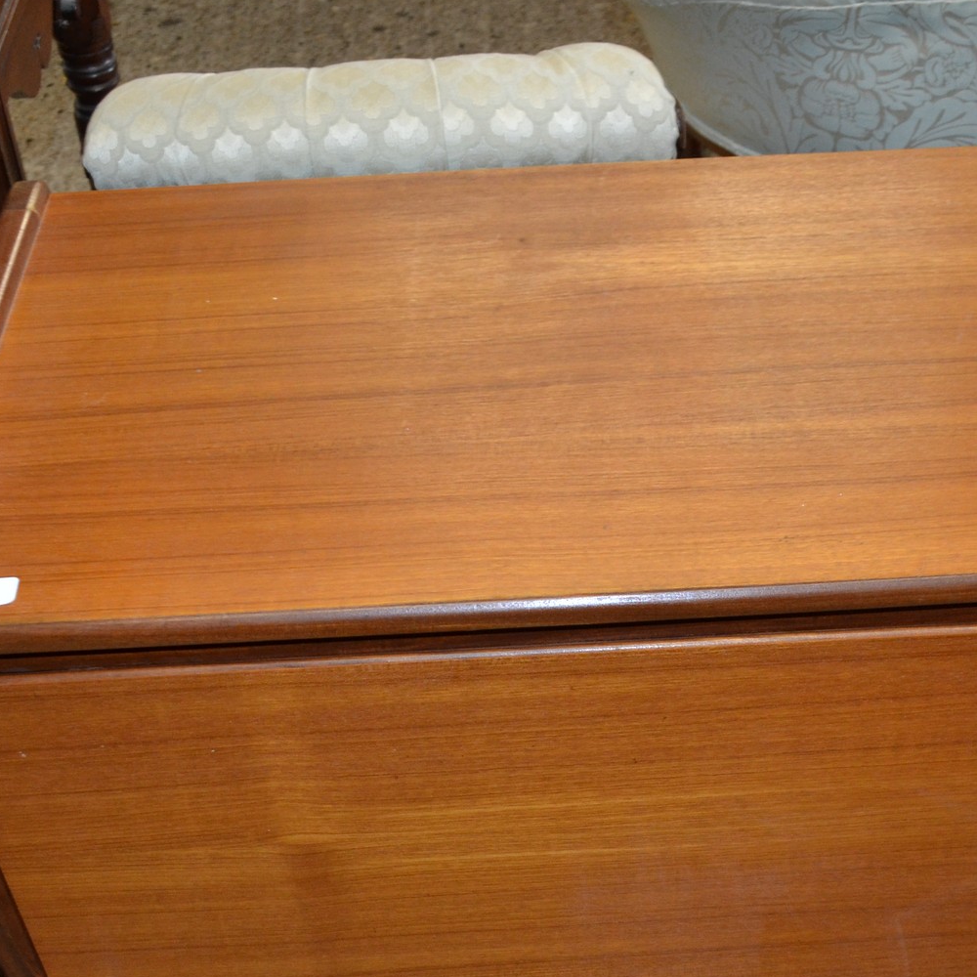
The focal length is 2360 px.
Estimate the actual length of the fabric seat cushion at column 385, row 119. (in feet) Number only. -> 1.4
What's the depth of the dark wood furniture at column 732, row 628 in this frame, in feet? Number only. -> 4.3
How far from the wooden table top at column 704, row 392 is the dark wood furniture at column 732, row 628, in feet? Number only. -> 0.6
